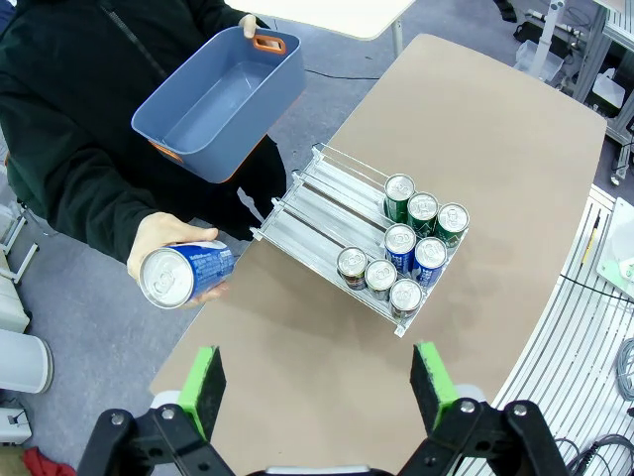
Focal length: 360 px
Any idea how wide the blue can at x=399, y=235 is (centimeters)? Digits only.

4.4

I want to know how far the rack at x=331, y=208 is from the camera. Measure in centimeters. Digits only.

75.3

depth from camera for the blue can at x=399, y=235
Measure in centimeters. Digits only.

56.1

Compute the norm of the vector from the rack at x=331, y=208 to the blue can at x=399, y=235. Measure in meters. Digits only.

0.225

